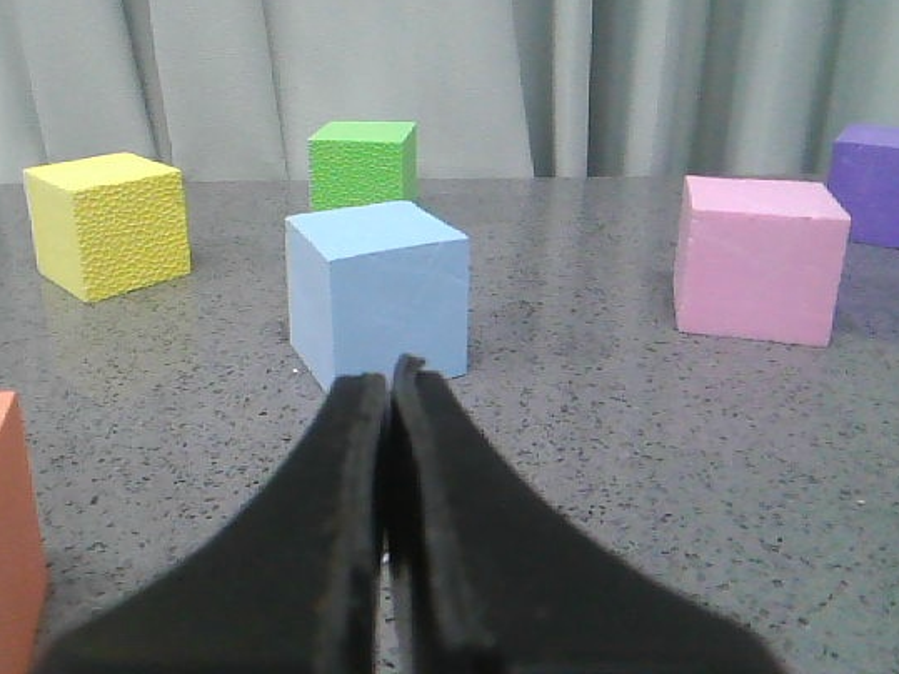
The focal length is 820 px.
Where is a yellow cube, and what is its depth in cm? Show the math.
Position in the image: (110, 224)
Edges: (32, 239), (186, 214)
Span in pixels = √((186 - 32)² + (239 - 214)²) = 156 px
Real span ≈ 8.6 cm
Distance = focal length · real span / span in pixels = 820 · 8.6 / 156 = 45.2 cm
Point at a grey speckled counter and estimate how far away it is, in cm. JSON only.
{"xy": [586, 442], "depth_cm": 29.4}
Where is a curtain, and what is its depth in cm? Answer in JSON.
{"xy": [354, 24], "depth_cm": 61.1}
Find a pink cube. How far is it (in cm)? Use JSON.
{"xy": [761, 257], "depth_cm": 35.7}
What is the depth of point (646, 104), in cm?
64.0
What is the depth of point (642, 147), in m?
0.650
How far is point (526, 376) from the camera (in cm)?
34.1
